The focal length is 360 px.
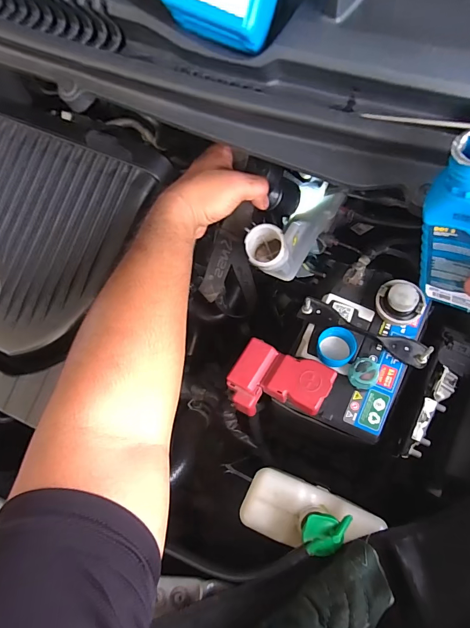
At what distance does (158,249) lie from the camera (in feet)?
1.14

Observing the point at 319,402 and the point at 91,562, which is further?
the point at 319,402

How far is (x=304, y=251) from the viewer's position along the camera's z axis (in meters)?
0.48

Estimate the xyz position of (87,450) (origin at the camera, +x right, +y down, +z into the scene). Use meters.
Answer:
(-0.090, 0.086, 0.222)

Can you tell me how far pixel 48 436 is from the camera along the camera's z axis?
23.0 cm

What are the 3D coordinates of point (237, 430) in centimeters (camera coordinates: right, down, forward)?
(0.5, 17.0, 49.5)

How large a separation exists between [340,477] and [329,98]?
45.2 centimetres

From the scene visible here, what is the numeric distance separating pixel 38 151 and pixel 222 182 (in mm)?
227

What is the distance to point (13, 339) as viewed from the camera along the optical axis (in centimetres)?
44.0

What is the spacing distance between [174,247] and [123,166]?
5.76 inches

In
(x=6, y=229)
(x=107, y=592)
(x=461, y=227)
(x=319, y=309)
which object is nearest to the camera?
(x=107, y=592)

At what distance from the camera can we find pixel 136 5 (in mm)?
344

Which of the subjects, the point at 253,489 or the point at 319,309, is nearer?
the point at 253,489

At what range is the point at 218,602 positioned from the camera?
320 mm

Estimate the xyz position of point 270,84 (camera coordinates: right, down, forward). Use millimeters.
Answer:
(33, -179, 334)

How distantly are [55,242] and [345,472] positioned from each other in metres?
0.48

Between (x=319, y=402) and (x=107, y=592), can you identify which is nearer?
(x=107, y=592)

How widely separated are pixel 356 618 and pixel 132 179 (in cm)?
48.9

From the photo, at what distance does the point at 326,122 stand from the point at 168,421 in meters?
0.26

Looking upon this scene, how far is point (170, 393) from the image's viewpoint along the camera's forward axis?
0.947 feet

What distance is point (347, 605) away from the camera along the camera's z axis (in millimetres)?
267

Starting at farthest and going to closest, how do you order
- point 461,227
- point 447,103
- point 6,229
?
point 6,229 → point 447,103 → point 461,227

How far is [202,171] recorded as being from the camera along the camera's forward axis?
40.8 centimetres
